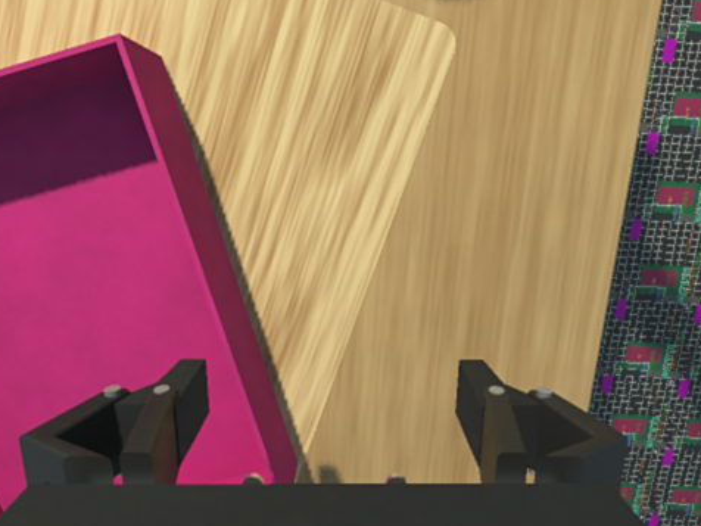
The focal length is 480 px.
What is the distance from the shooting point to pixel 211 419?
0.917 feet

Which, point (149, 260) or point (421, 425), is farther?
point (421, 425)

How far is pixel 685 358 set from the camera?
123.2cm

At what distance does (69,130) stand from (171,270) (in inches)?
3.41

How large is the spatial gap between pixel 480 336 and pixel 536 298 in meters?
0.038

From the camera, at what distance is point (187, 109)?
247 millimetres

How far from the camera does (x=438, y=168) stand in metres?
0.252

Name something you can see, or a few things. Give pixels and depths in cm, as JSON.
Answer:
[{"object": "tray", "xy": [106, 265], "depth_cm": 26.1}]

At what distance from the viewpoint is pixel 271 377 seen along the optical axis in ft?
0.910

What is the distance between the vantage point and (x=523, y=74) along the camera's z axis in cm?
24.2

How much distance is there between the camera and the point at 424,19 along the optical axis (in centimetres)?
23.7

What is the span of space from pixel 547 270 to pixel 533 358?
0.052 meters

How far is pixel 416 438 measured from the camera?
285 mm

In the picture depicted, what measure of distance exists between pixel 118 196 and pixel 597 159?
0.253m

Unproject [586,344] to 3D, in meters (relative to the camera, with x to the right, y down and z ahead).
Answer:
(0.136, 0.046, 0.272)

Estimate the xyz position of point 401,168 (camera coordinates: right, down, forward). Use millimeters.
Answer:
(27, -50, 252)

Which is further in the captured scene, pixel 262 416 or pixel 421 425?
pixel 421 425

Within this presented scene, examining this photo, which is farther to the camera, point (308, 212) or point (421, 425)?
point (421, 425)
